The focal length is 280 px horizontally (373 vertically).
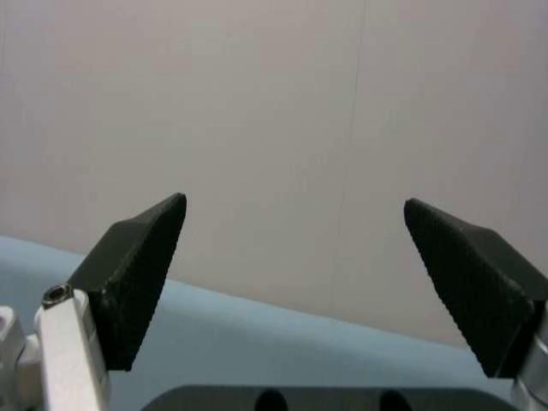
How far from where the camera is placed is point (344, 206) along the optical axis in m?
0.831

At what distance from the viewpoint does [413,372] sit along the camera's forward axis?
67.3cm

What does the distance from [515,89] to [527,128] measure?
86mm

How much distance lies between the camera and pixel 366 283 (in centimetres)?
83.8

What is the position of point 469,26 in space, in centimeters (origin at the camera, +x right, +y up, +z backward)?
(54.3, 37.1, -75.5)

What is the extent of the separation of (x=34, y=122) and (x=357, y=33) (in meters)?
1.040

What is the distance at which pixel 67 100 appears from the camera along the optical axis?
2.904 feet

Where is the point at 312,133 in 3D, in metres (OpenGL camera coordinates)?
(0.122, 0.165, -0.824)

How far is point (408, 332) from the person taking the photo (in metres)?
0.820

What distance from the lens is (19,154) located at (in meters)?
0.913

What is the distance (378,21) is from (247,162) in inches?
18.86

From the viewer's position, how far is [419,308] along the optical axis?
2.670 ft

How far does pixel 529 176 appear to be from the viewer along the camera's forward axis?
0.749 m

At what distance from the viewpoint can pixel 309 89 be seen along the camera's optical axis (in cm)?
81.5

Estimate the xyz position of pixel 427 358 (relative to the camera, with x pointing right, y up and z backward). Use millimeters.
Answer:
(383, -278, -677)

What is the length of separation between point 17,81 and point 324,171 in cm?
101.2

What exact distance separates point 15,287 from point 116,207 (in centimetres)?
31.8

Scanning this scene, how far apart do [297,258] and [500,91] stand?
66.0 centimetres
